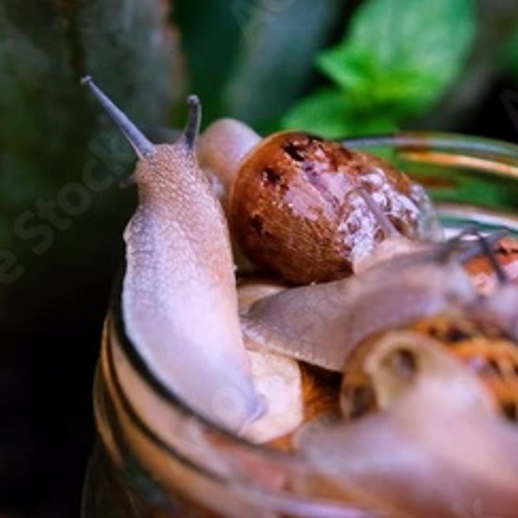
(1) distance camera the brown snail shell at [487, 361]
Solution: 24 cm.
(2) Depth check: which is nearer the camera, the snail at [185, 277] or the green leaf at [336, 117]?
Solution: The snail.
